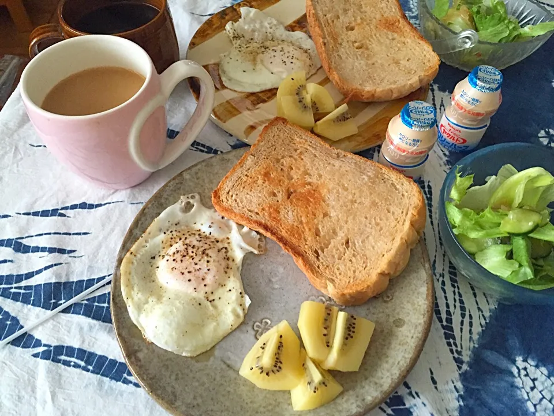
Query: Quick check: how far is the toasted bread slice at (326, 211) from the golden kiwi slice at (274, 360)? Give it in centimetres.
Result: 11.2
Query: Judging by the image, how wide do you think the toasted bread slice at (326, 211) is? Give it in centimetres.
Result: 12.9
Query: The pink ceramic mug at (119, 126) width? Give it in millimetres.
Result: 90
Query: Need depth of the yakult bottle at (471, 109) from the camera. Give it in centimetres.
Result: 43.8
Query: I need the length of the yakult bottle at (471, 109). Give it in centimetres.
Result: 6.4
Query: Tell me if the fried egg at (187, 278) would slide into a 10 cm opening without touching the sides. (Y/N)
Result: Y
